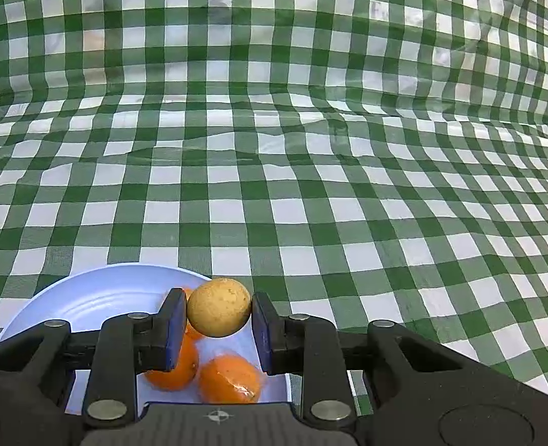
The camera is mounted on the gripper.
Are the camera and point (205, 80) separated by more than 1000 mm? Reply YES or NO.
NO
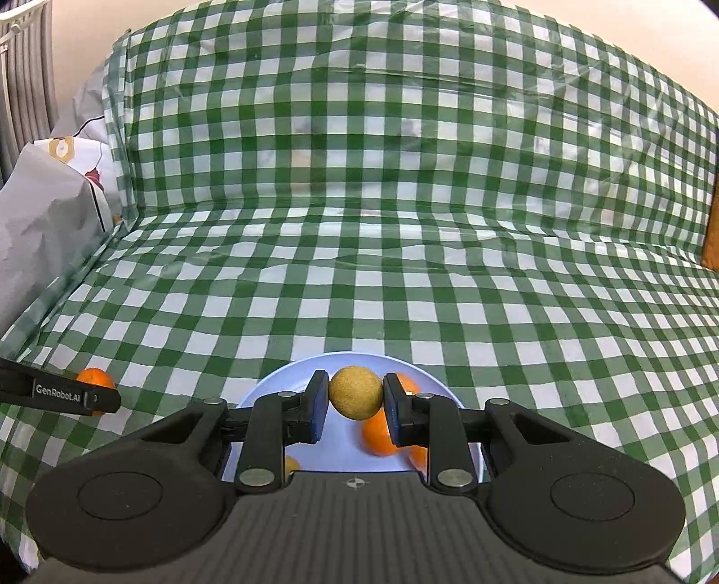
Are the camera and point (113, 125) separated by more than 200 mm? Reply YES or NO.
YES
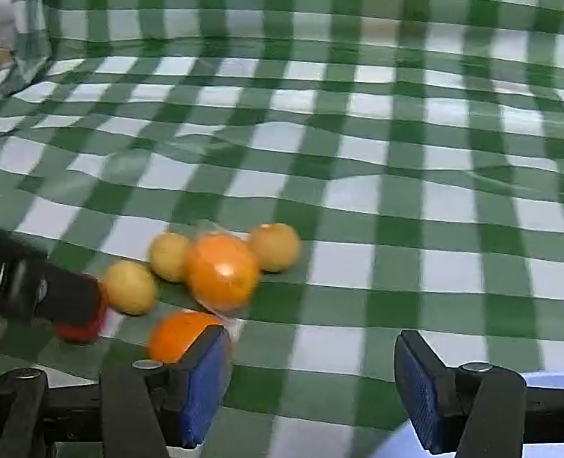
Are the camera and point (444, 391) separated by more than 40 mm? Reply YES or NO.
YES
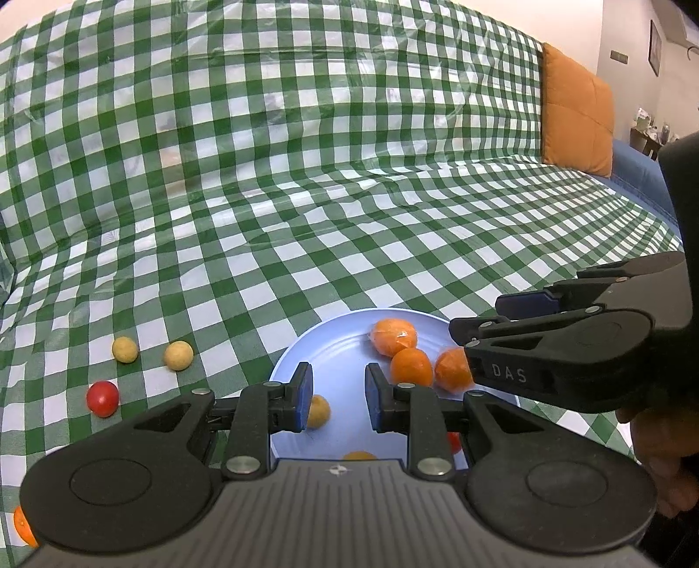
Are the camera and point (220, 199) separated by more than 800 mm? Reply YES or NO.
NO
